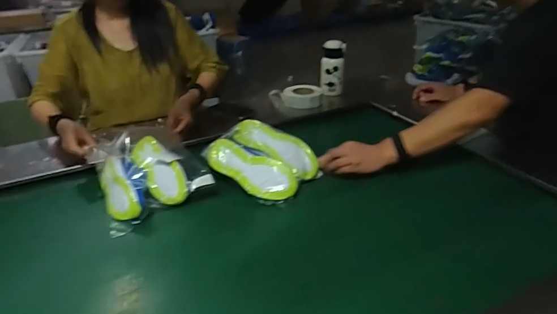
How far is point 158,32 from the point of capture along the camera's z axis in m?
1.177

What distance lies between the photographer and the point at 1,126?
1.703 m

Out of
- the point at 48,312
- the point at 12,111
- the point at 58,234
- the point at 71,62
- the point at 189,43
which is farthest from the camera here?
the point at 12,111

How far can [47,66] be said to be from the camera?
1092 millimetres

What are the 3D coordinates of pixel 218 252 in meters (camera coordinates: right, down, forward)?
(-0.139, 0.219, 0.853)

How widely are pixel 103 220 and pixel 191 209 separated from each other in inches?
7.63

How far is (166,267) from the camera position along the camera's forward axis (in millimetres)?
818

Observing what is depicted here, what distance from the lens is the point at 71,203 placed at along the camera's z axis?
0.855m

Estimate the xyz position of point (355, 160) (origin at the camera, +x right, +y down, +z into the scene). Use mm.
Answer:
(183, 7, 877)

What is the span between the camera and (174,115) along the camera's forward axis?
1.053m

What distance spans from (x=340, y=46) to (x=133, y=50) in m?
0.697

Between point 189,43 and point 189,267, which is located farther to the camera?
point 189,43

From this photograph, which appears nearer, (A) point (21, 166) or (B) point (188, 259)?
(B) point (188, 259)

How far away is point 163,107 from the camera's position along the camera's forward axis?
120.9 centimetres

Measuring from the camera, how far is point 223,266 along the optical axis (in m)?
0.855

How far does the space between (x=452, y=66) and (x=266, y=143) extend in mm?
1177

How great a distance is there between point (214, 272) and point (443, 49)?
1.483m

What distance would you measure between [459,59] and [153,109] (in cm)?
135.3

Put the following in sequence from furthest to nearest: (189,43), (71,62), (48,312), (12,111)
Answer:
(12,111) > (189,43) > (71,62) > (48,312)

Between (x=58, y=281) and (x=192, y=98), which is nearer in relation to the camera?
(x=58, y=281)

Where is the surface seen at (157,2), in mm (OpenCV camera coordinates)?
(-379, -481, 1158)

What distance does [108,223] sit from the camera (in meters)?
0.811

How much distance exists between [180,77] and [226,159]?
1.662 ft
